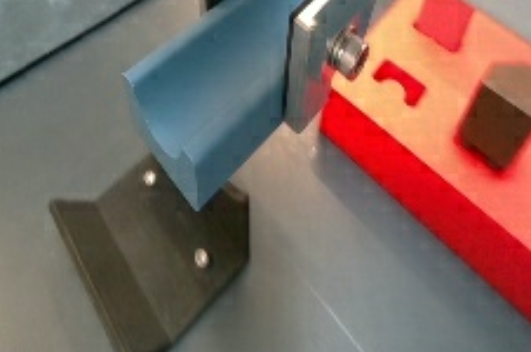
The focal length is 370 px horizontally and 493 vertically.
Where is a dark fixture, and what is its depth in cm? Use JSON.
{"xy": [153, 261], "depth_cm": 29.0}
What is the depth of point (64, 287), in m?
0.288
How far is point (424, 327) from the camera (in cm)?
26.8
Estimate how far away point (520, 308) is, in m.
0.269
